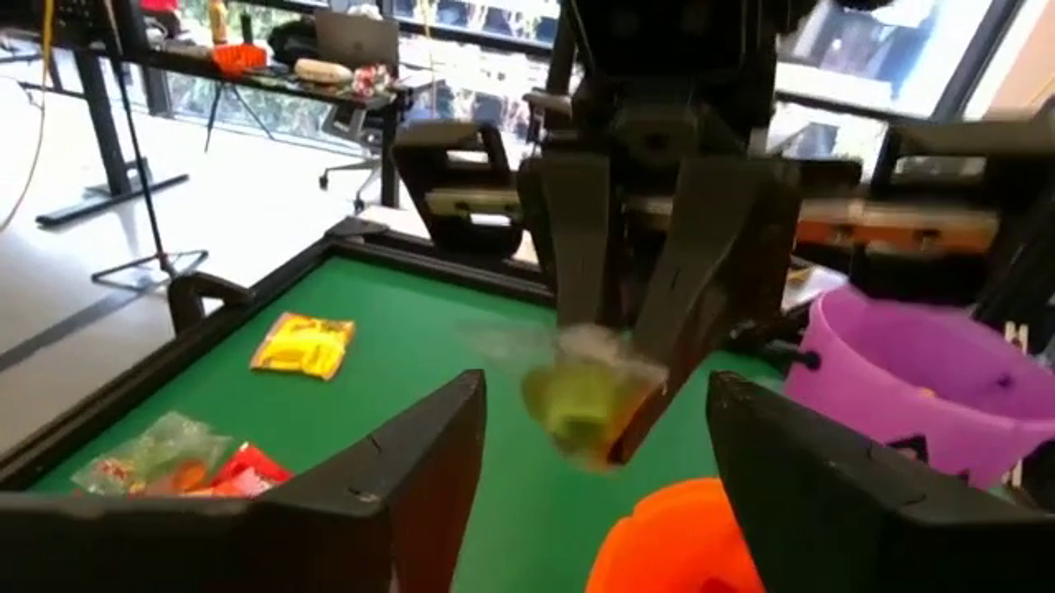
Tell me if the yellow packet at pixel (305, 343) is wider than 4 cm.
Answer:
Yes.
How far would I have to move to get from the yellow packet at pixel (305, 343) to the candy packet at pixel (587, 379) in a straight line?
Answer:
42.6 cm.
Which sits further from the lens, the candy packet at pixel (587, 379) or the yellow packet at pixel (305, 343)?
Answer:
The yellow packet.
